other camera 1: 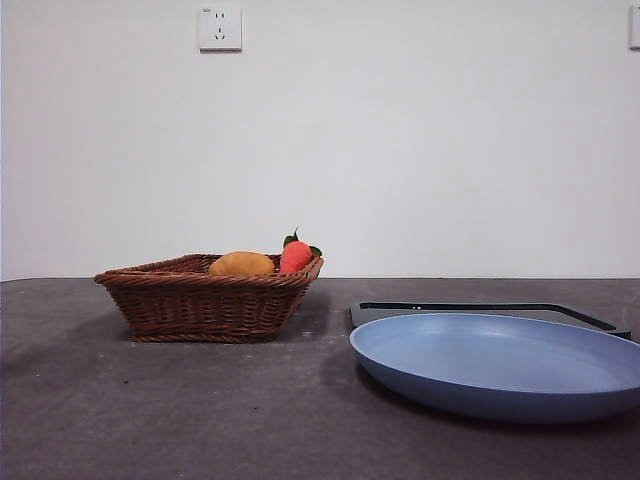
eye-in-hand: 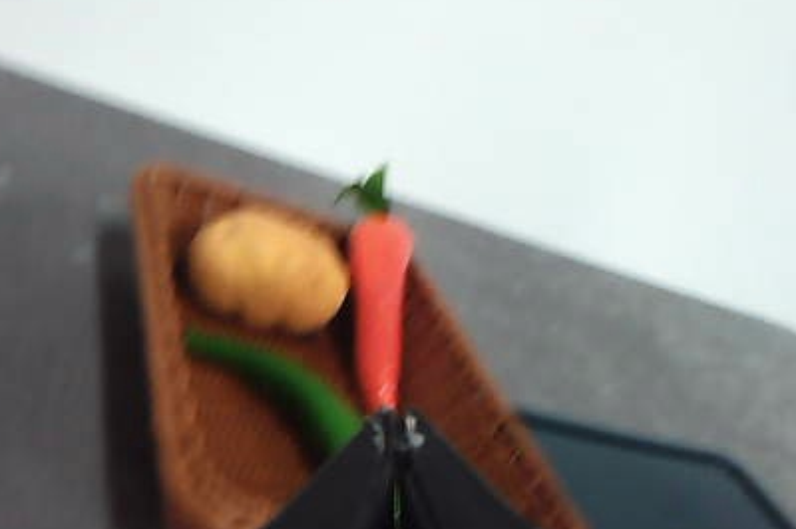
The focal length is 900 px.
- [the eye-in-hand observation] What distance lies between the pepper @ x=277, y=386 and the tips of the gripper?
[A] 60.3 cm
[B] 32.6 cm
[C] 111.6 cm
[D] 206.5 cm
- B
